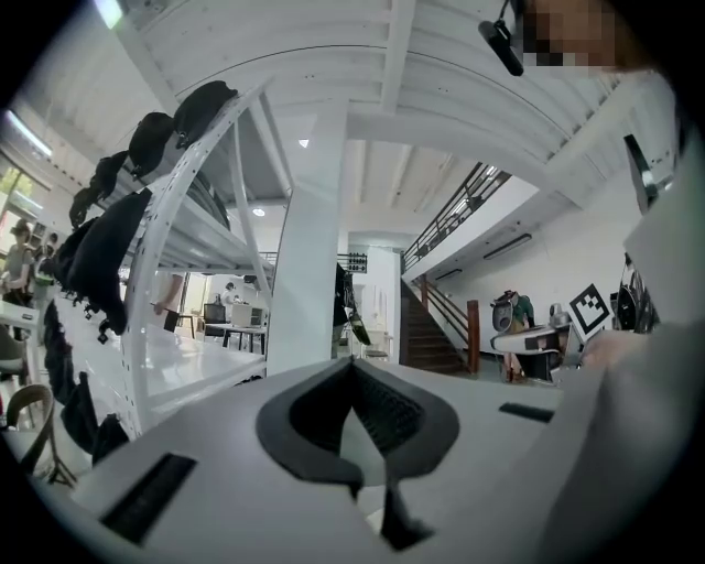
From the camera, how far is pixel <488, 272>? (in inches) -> about 131 in
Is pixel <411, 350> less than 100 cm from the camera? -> no
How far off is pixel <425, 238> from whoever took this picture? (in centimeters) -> about 506 cm
